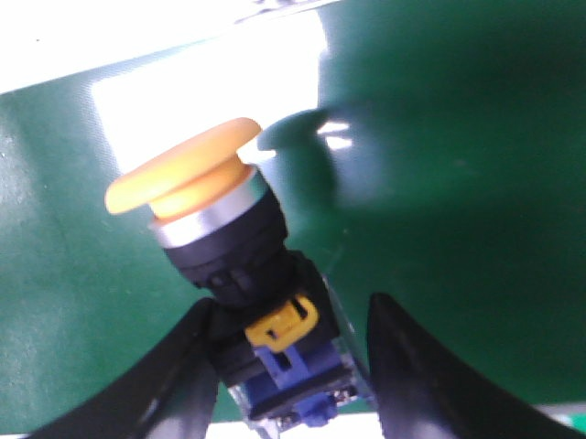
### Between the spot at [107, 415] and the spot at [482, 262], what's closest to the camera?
spot at [107, 415]

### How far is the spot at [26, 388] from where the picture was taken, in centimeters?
20.9

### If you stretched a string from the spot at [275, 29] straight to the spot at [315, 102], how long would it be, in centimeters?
2.8

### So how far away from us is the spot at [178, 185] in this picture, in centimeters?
9.3

